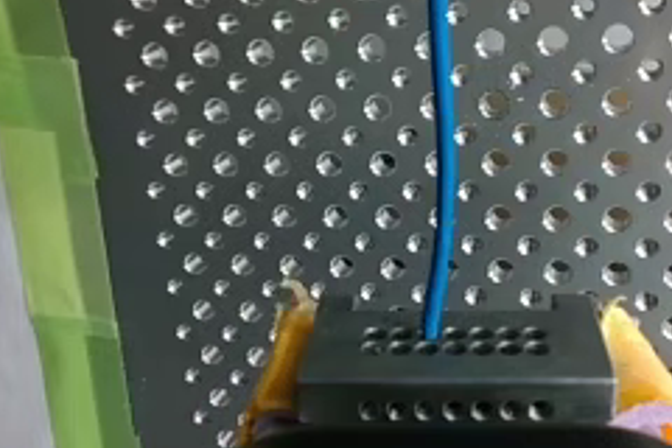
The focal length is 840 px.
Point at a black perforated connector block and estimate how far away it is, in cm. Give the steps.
Location: (513, 371)
Edge pixels: (303, 361), (609, 361)
Apparent size = 609 - 303 = 306 px
Physical size ≈ 3.8 cm
Distance from the camera = focal length · physical size / apparent size = 840 · 3.8 / 306 = 10.4 cm
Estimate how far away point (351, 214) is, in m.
0.304
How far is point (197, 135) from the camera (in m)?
0.309
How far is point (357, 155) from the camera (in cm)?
29.5
